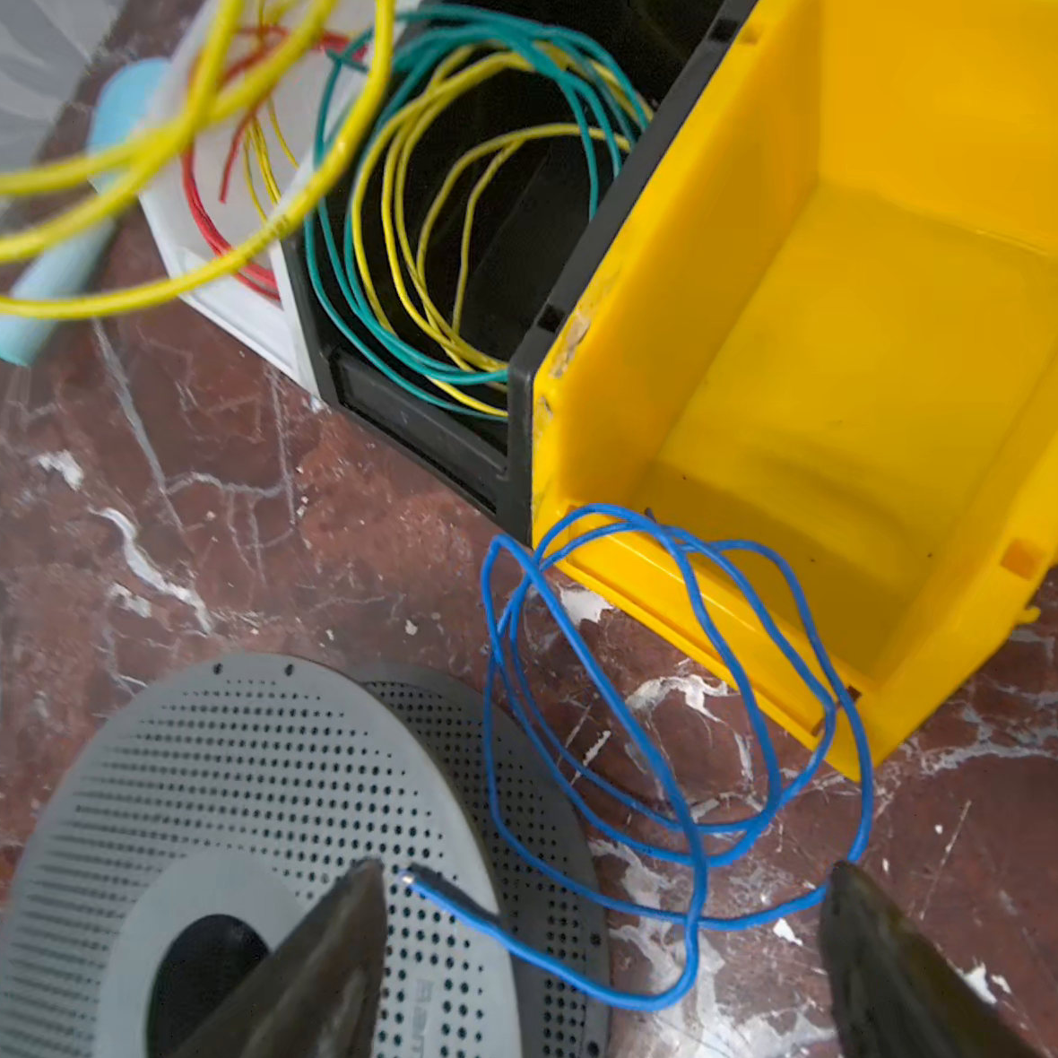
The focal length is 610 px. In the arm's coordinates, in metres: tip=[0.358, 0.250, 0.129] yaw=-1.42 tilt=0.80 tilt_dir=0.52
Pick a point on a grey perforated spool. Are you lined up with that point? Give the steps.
Grey perforated spool: at (278, 791)
Where the gripper would land if it went straight down: (712, 794)
Offset right in the image ≈ -0.117 m
Offset up in the image ≈ 0.004 m
Image right, in the arm's axes = (cos(yaw), sin(yaw)) = (cos(-1.42), sin(-1.42)) = (0.150, -0.989)
Image up, in the arm's axes = (-sin(yaw), cos(yaw)) = (0.989, 0.150)
Move = offset right * image right + offset up * image up = -0.117 * (0.150, -0.989) + 0.004 * (0.989, 0.150) = (-0.014, 0.116) m
Goal = tip + move = (0.358, 0.250) + (-0.014, 0.116) = (0.344, 0.366) m
Length of the move = sqrt((-0.014)^2 + 0.116^2) = 0.117 m
Lined up (within 0.02 m)? 0.117 >= 0.02, so no
